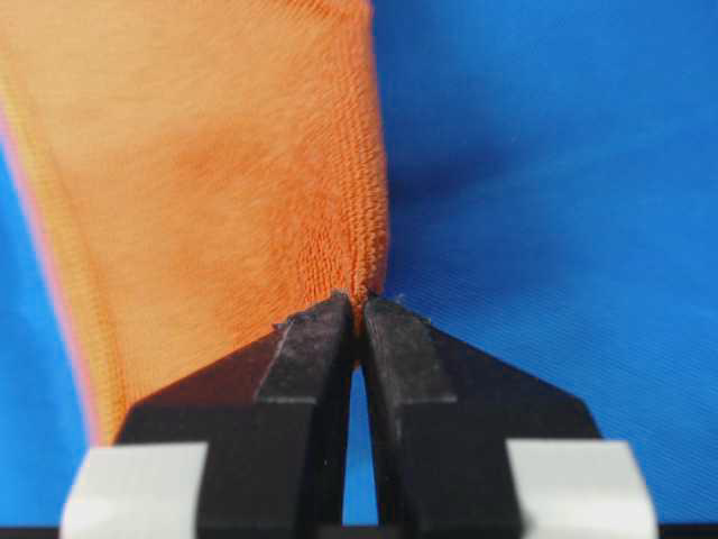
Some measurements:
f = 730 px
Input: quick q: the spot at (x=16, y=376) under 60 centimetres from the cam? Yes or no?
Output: Yes.
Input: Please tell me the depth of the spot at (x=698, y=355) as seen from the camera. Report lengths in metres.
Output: 0.244 metres.
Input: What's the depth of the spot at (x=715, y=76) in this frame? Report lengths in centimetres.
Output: 25.5 centimetres.
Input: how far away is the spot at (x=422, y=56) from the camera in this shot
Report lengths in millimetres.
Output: 266 millimetres.
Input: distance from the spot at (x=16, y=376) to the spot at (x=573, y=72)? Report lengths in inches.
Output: 9.0 inches.
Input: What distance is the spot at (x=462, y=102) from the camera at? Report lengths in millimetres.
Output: 263 millimetres.
